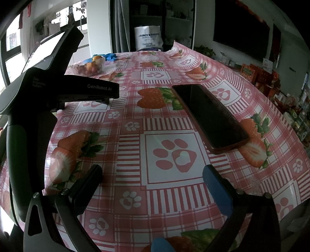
Prompt: Is the dark phone at pixel (x=210, y=118) in front of the spot at pixel (x=105, y=49), as seen from the camera?
A: No
B: Yes
Response: B

Prompt: Depth to the spot at pixel (x=239, y=61), please.
A: 1687 millimetres
B: 2754 millimetres
Response: A

Prompt: In this picture, how far from the camera is the spot at pixel (x=253, y=126)?
A: 324 millimetres
B: 493 millimetres
C: 213 millimetres
D: 140 millimetres
Response: D

Prompt: Need to know the nearer one: the spot at pixel (x=168, y=168) or the spot at pixel (x=141, y=219).
A: the spot at pixel (x=141, y=219)
B: the spot at pixel (x=168, y=168)
Response: A

Prompt: Quick sanity check: the spot at pixel (x=184, y=193) more than 50 millimetres out from the camera?
A: No
B: Yes
Response: B

Prompt: how far is it the spot at pixel (x=168, y=168) to the dark phone at pixel (x=210, y=118)
A: 98 millimetres
B: 390 millimetres
C: 196 millimetres
D: 49 millimetres
Response: A

